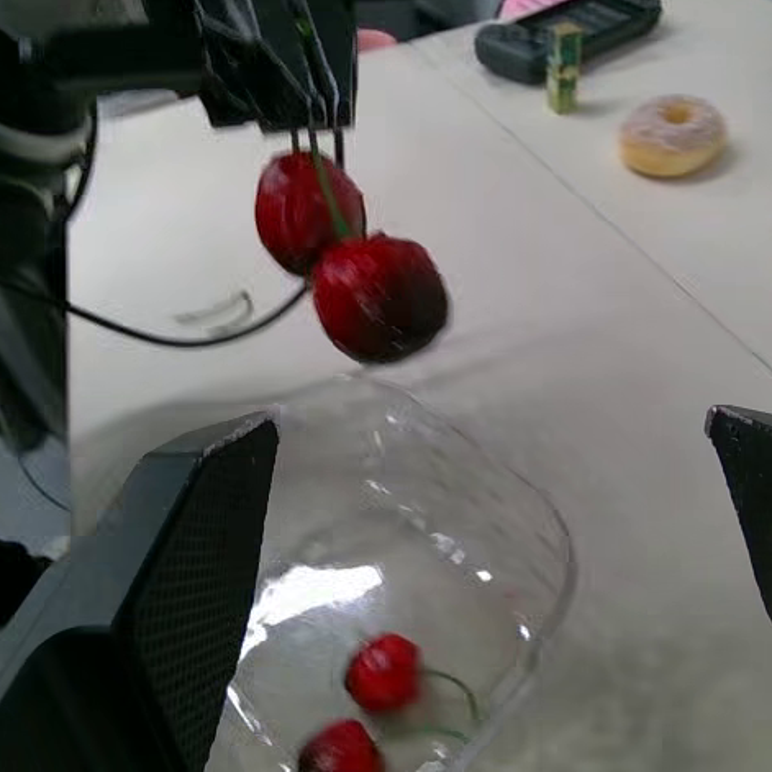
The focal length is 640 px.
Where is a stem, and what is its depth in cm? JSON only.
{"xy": [440, 674], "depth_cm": 26.6}
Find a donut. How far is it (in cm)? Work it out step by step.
Position in the image: (676, 133)
Opposite edges: (620, 136), (726, 136)
Size in pixels = 726 - 620 = 106 px
Actual size ≈ 8.0 cm
Depth = focal length × actual size / size in pixels = 640 × 8.0 / 106 = 48.3 cm
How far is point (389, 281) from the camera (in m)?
0.127
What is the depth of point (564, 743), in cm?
24.3
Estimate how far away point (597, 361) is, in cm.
37.5
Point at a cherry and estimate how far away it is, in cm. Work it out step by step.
Position in the image: (381, 300)
Opposite edges: (351, 239), (408, 354)
Size in pixels = √((408 - 351)² + (354 - 239)²) = 128 px
Actual size ≈ 2.6 cm
Depth = focal length × actual size / size in pixels = 640 × 2.6 / 128 = 13.0 cm
